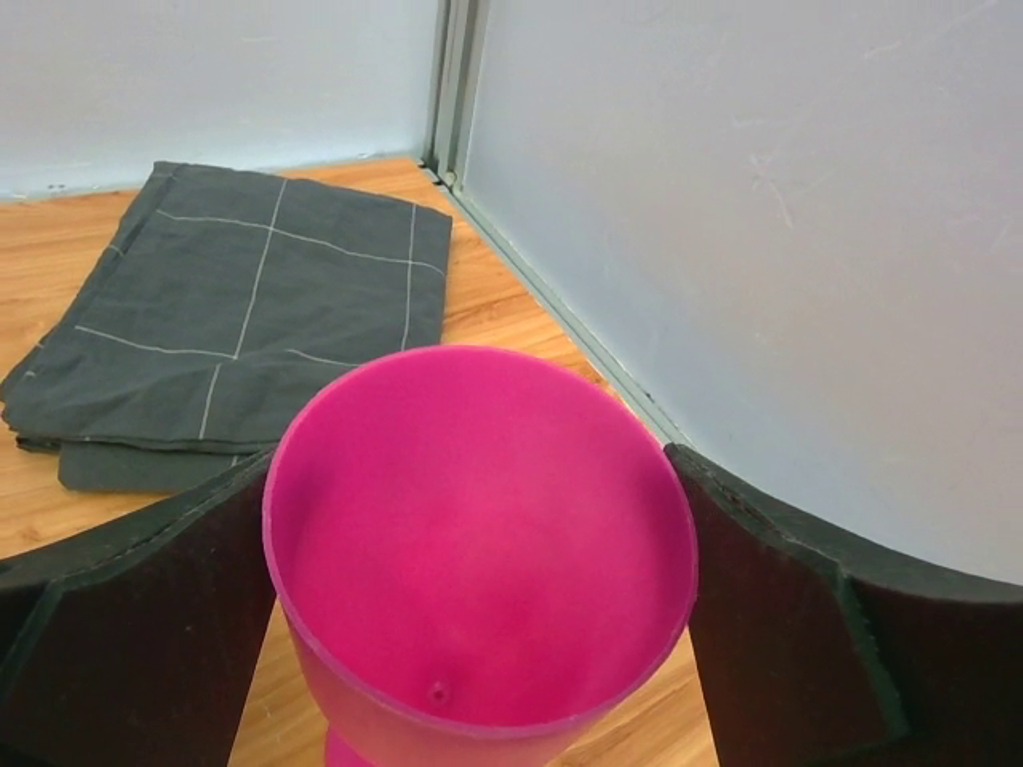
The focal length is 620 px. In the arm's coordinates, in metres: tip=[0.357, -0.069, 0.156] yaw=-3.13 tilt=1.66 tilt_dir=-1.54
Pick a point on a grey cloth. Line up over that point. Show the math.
Grey cloth: pixel (240, 291)
Where the gripper would land: (477, 470)
Offset right in the picture ≈ -0.125 m
Offset up in the picture ≈ 0.186 m
Picture right, in the arm's axes = (cos(yaw), sin(yaw)) = (cos(-3.13), sin(-3.13)) = (-1.000, -0.012)
Picture up, in the arm's axes = (-sin(yaw), cos(yaw)) = (0.012, -1.000)
Move = offset right × picture right + offset up × picture up = -0.125 × (-1.000, -0.012) + 0.186 × (0.012, -1.000) = (0.127, -0.184) m
Goal = tip + move = (0.357, -0.069) + (0.127, -0.184) = (0.484, -0.253) m
Length of the move = √(0.127² + (-0.184)²) = 0.224 m
Lined up to begin with (within 0.02 m)? 0.224 ≥ 0.02, so no
